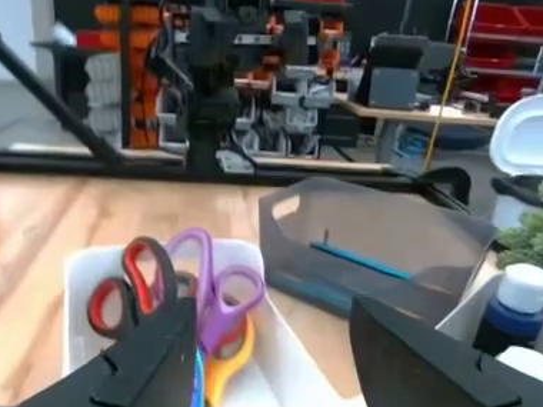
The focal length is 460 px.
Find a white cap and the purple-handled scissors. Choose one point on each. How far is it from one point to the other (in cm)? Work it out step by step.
White cap: at (526, 284), depth ≈ 28.0 cm
Purple-handled scissors: at (223, 310), depth ≈ 30.5 cm
Offset in the image plane ≈ 18.8 cm
Depth offset = 30.5 − 28.0 = 2.5 cm
Total distance = √(offset in the image plane² + depth offset²) = √(18.8² + 2.5²) = 19.0 cm
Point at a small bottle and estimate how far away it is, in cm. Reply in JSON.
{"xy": [513, 319], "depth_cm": 28.6}
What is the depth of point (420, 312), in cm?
42.8
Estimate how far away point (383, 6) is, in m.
4.539
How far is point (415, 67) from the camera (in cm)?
218.9
